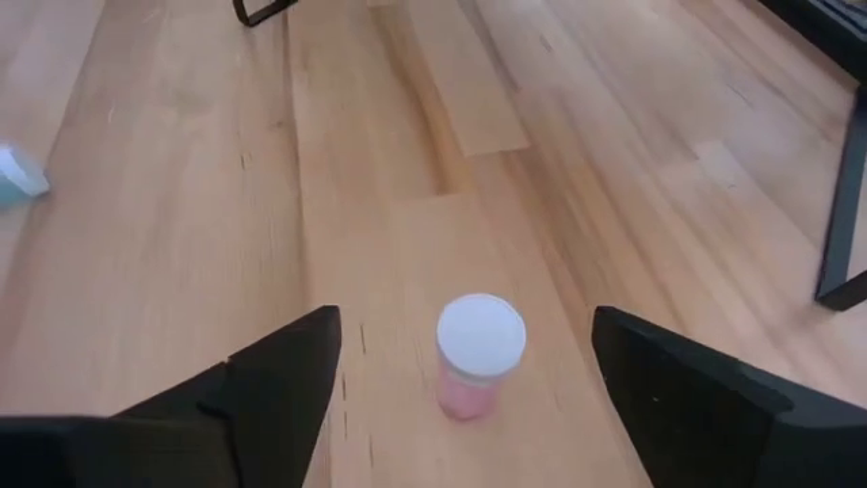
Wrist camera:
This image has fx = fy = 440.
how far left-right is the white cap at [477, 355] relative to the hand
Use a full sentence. The side offset from the fingertips to the white cap at [477, 355] works out to 0.3 centimeters to the right.
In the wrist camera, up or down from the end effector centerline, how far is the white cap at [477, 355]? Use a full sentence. On the wrist cam picture, the white cap at [477, 355] is away from where the fingers aim, vertically, by 1.7 centimeters down.
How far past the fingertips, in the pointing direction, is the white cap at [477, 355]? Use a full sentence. The approach depth from the fingertips to the white cap at [477, 355] is about 0.9 centimeters.
